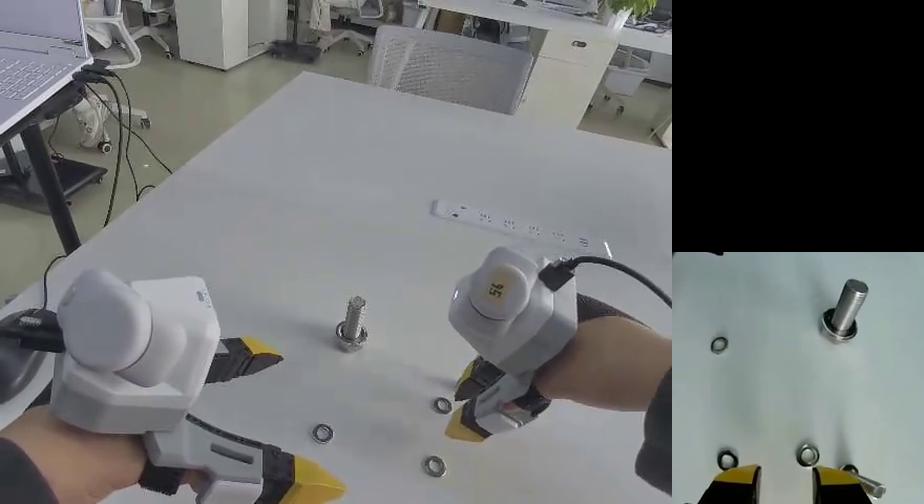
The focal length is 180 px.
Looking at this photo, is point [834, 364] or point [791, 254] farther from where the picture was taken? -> point [791, 254]
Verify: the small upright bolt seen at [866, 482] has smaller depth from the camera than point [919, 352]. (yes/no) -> yes
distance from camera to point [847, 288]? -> 4.7 in
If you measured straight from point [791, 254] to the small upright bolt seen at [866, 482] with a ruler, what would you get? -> 11.6 in
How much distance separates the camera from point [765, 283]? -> 7.8 in
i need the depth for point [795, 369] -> 6.4 in
